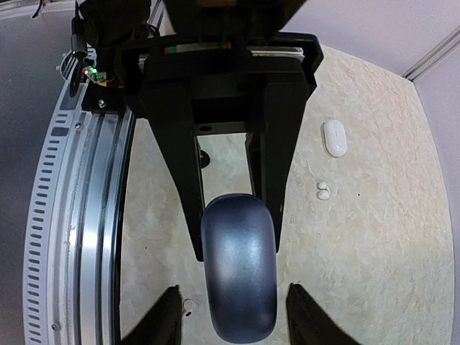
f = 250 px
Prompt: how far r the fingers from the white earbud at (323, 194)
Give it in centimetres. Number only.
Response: 29.1

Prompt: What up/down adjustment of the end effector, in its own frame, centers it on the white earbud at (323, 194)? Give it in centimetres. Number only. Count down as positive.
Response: 9.0

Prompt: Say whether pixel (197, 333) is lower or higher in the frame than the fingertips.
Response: lower

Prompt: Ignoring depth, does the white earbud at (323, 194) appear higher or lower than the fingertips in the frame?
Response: higher

